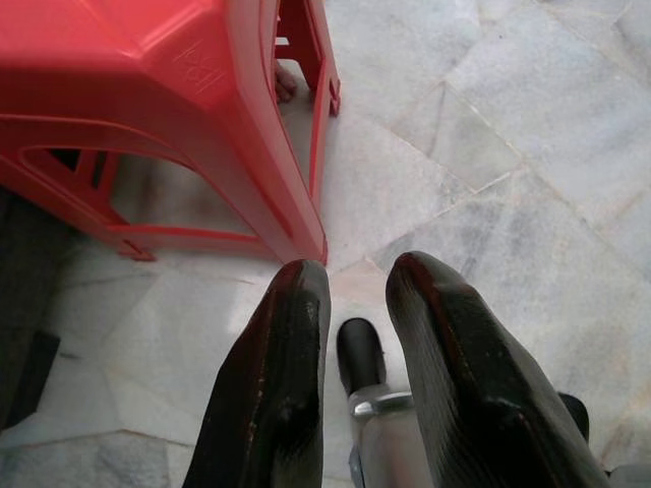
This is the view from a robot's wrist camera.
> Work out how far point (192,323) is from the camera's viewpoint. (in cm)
The camera is 67.7 cm from point (192,323).
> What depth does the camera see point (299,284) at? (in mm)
81 mm, roughly.
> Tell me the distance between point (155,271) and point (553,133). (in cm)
About 72.8 cm.
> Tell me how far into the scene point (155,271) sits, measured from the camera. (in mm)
I'd say 695 mm.
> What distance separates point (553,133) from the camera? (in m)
Maybe 0.723 m.
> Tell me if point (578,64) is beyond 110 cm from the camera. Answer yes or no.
No
